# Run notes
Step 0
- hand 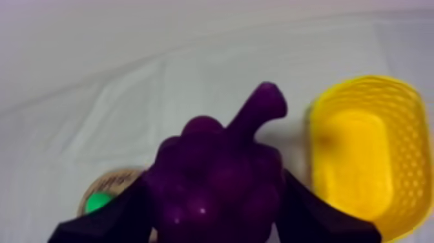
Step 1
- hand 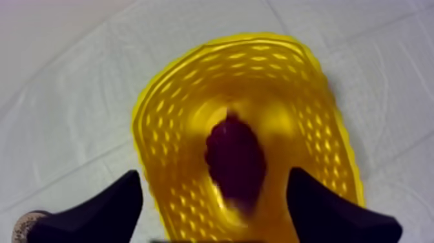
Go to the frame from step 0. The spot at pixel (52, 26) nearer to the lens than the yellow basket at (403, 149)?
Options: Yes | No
No
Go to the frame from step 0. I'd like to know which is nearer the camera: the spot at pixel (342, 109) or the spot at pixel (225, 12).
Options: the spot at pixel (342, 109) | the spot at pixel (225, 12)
the spot at pixel (342, 109)
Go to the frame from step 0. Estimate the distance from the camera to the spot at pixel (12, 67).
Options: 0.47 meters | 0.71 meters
0.47 meters
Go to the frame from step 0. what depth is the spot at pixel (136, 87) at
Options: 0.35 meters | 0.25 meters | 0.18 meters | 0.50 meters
0.50 meters
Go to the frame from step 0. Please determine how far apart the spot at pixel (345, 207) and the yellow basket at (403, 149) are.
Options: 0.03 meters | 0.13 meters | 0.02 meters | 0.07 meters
0.13 meters
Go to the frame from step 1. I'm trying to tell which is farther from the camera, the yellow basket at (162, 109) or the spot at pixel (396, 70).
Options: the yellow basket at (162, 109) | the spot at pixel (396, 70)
the spot at pixel (396, 70)
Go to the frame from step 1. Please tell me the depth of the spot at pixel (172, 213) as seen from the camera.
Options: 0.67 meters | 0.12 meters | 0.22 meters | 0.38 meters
0.22 meters
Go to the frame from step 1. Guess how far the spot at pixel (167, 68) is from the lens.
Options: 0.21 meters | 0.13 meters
0.21 meters
